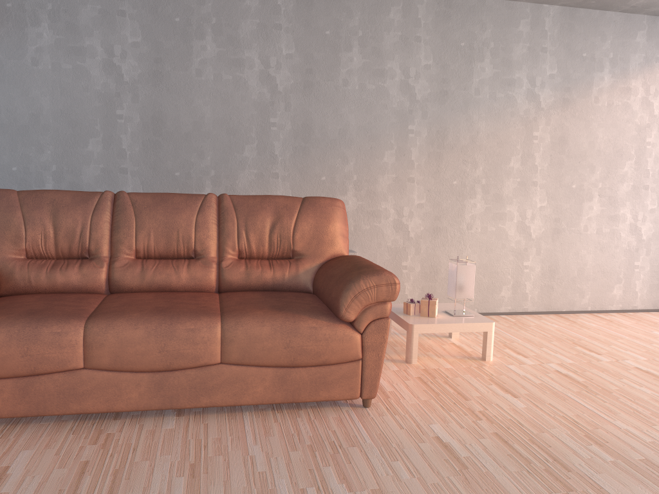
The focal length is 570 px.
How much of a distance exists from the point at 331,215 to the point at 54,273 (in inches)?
58.7

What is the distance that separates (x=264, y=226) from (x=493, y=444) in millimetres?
1617

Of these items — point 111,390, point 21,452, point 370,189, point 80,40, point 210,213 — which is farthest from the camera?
point 370,189

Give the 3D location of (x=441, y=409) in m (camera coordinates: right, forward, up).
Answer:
(0.53, 2.70, -0.77)

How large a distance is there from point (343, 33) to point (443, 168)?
49.7 inches

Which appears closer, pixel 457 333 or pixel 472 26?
pixel 457 333

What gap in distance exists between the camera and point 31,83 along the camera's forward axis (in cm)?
377

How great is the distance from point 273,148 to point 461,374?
2066mm

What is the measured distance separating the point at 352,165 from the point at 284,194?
0.56m

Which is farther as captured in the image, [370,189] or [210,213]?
[370,189]

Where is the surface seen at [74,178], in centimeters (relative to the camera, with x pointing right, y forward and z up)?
(-174, 389, 47)

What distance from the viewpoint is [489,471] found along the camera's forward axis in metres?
2.13

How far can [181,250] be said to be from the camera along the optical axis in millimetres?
3078

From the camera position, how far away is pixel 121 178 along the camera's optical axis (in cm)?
395

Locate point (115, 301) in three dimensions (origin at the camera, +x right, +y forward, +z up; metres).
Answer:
(-1.02, 2.71, -0.26)

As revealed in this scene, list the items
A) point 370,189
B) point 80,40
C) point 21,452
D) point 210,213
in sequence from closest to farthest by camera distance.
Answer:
1. point 21,452
2. point 210,213
3. point 80,40
4. point 370,189

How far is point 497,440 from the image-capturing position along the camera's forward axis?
2383 millimetres

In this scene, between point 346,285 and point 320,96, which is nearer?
point 346,285

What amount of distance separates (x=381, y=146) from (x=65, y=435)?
291 centimetres

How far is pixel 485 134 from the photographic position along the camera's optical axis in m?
4.48

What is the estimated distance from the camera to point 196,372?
248 centimetres

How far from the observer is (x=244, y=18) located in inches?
157

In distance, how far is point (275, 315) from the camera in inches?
101
